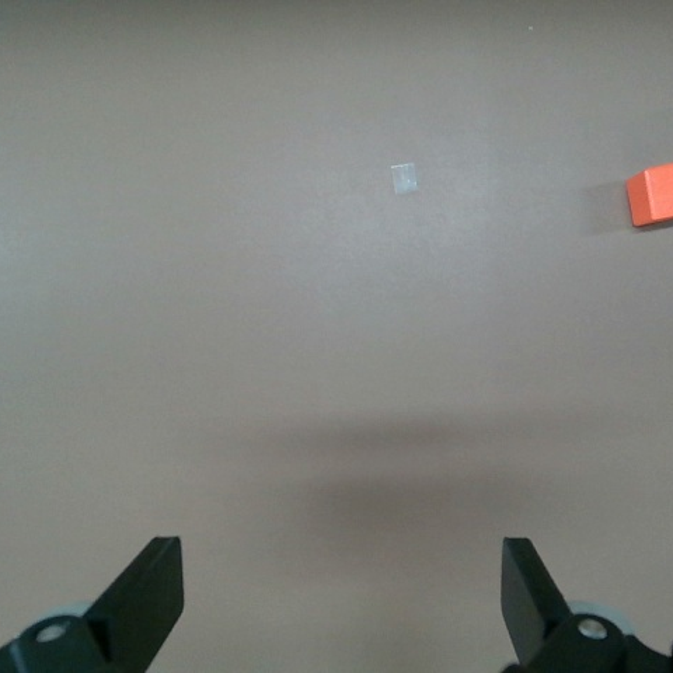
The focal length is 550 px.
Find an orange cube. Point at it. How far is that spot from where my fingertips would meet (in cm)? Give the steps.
Where the fingertips would meet: pixel (344, 548), depth ≈ 16.4 cm
Orange cube: pixel (662, 192), depth ≈ 51.2 cm
Ahead = object depth − fingertip depth = 51.2 − 16.4 = 34.8 cm
Right of the fingertips ≈ 27.9 cm
Down from the fingertips ≈ -20.5 cm
Distance = √(ahead² + right² + down²) = √(34.8² + 27.9² + (-20.5)²) = 49.1 cm
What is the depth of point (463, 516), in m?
0.594
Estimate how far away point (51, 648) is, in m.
0.099
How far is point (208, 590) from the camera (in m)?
0.623
